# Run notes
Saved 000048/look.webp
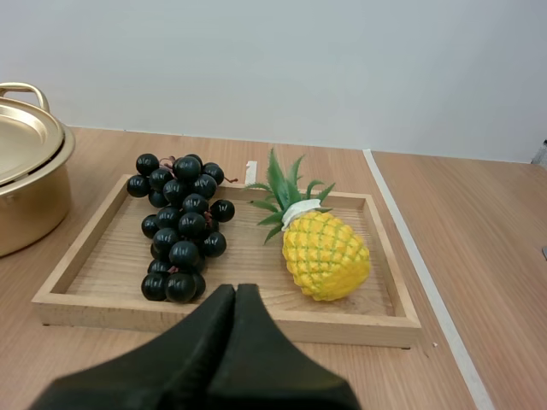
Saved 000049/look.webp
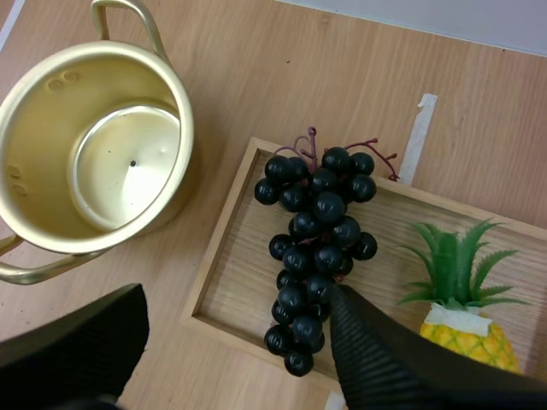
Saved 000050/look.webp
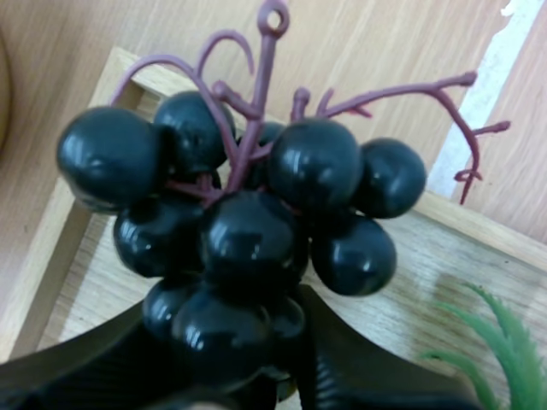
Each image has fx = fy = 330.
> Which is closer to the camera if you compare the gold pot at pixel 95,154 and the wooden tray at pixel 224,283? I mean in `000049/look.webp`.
the wooden tray
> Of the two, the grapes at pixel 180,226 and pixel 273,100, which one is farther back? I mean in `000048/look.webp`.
pixel 273,100
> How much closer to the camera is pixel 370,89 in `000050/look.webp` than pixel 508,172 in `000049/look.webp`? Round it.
0.13 metres
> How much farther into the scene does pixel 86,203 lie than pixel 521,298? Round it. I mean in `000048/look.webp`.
0.05 metres
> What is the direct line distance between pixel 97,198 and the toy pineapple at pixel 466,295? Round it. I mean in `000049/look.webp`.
0.31 metres
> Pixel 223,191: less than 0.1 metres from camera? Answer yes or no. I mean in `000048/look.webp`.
no
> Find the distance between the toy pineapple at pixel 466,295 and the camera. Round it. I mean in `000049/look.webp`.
0.20 metres
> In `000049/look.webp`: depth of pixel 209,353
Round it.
0.27 metres
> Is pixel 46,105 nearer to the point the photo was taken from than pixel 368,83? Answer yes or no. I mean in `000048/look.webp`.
yes
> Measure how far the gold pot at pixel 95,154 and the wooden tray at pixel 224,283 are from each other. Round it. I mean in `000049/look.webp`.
0.18 metres
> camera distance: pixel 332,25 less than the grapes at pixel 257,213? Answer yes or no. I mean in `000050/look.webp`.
no
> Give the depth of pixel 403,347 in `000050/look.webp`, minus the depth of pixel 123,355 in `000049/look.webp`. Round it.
0.03 metres
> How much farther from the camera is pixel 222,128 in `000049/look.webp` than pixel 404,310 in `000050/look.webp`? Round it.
0.18 metres
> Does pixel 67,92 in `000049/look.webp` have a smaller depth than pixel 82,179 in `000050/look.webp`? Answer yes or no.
no
